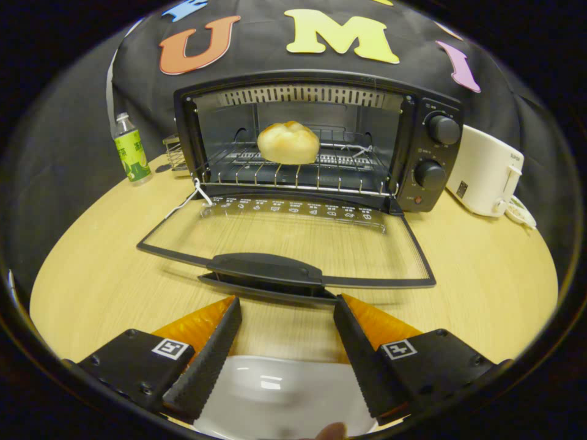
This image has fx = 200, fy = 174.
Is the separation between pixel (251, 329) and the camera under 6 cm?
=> No.
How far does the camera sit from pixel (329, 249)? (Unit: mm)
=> 202
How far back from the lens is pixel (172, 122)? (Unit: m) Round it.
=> 0.48
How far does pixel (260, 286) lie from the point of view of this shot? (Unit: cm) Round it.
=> 14
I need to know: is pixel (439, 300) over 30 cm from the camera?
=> No.
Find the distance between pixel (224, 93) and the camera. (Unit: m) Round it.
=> 0.17
